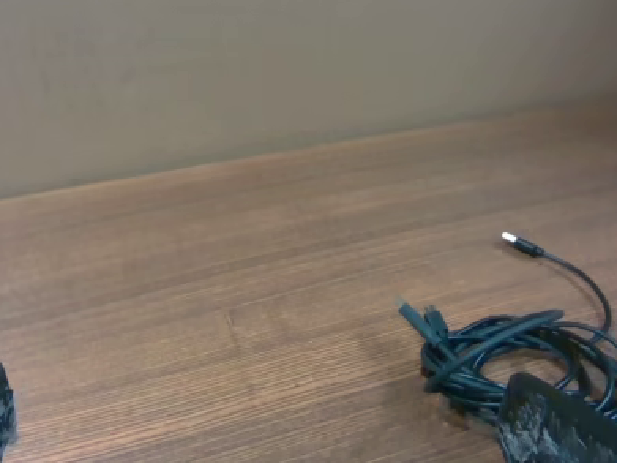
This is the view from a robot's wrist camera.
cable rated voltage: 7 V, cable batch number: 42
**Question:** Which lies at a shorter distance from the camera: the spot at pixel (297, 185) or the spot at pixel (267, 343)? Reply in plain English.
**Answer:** Closer: the spot at pixel (267, 343)

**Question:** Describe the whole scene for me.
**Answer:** A coiled dark cable lies on a brown wood-grain surface toward the right, with one thin end and its plug sticking out from the bundle. A plain pale wall or panel runs along the back. Dark, scuffed gripper tips show at the lower left and lower right edges.

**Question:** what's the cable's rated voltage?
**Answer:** 7 V

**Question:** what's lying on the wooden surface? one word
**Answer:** Cable

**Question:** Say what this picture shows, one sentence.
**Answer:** A wrist-camera view of a bundled dark cable on a brown wood-grain surface in front of a plain pale wall.

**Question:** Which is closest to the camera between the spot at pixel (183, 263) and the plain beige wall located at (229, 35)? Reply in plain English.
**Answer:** The closer one is the spot at pixel (183, 263).

